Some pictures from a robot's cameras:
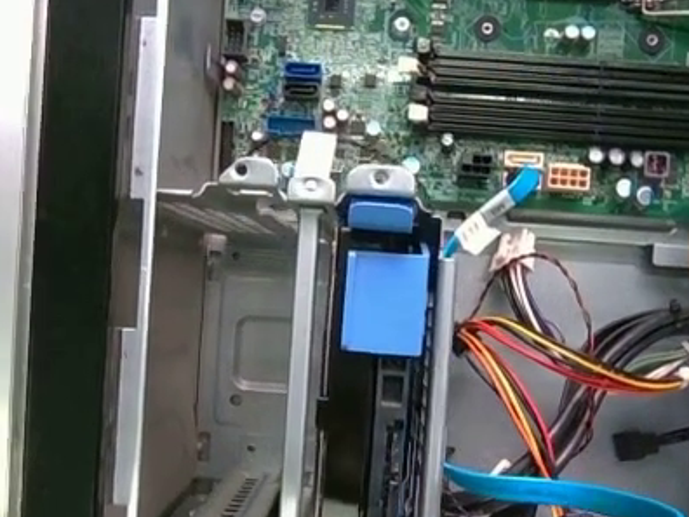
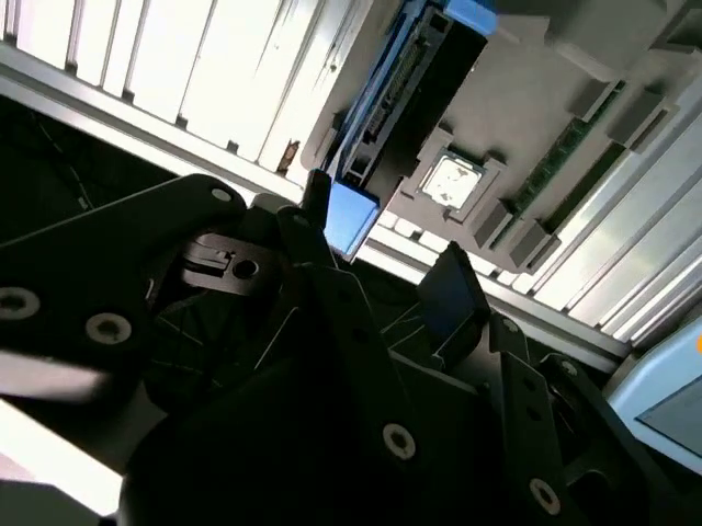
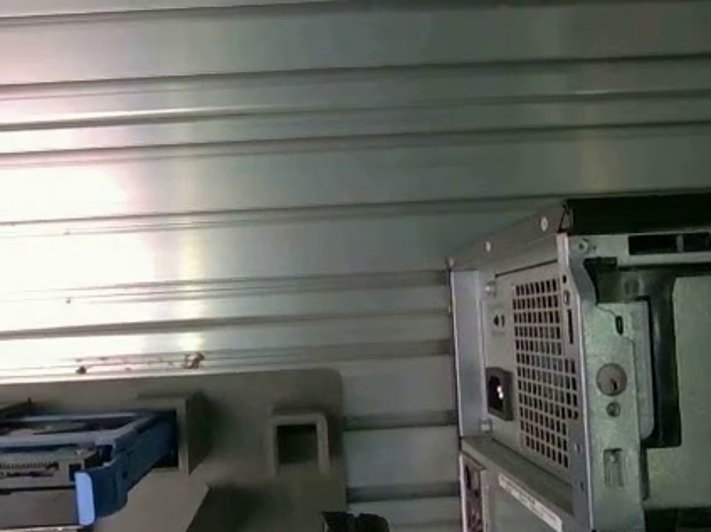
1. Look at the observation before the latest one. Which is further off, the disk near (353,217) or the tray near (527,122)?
the tray
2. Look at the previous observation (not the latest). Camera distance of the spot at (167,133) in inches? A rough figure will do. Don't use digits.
thirteen inches
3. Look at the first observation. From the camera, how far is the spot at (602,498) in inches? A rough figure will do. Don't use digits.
eight inches
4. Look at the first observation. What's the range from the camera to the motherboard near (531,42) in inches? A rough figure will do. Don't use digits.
thirteen inches
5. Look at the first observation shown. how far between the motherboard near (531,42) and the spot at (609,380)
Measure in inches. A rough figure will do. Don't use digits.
six inches
